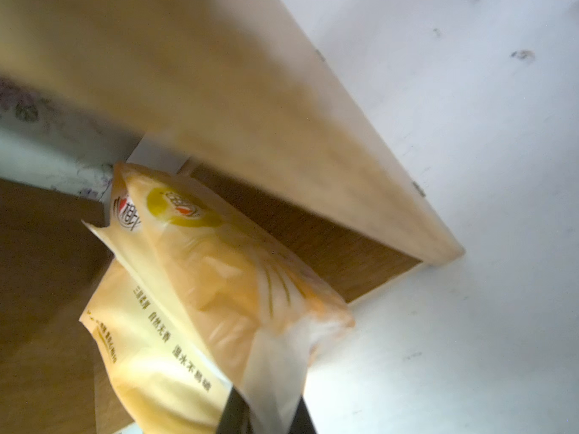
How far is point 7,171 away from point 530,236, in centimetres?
45.3 cm
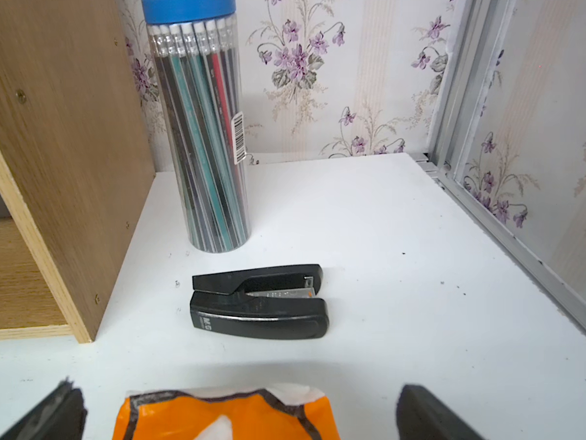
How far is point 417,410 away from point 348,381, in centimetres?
14.0 cm
